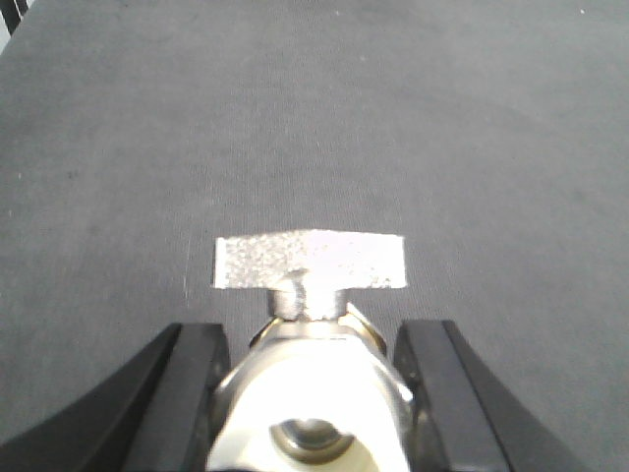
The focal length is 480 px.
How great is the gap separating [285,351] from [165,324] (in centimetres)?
29.2

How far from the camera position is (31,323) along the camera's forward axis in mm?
358

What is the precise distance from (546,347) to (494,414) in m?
0.336

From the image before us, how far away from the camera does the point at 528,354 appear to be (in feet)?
1.205

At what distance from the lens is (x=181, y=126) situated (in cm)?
50.8

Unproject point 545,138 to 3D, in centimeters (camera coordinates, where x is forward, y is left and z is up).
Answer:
(52.6, -26.1, 8.2)

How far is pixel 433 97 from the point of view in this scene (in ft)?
1.878

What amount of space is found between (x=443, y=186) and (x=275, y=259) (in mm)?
396

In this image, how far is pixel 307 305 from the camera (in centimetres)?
10.7

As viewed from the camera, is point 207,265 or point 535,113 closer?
point 207,265

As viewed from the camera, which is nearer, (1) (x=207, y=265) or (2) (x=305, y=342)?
(2) (x=305, y=342)

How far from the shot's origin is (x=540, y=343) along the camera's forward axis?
37.3cm

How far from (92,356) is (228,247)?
27.5 cm

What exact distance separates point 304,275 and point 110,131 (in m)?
0.445

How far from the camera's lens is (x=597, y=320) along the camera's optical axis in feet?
1.273

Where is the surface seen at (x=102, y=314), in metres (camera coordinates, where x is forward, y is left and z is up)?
(0.369, 0.151, -0.075)

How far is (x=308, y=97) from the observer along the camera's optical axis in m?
0.557

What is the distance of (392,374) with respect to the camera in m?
0.097

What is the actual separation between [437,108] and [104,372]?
0.433 m

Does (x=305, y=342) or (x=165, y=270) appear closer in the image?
(x=305, y=342)

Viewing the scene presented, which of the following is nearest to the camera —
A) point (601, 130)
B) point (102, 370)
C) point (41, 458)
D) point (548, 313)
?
point (41, 458)

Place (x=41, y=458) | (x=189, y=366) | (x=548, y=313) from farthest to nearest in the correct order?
(x=548, y=313)
(x=189, y=366)
(x=41, y=458)

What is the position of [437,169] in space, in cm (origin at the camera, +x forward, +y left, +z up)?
(49.4, -13.7, 4.6)
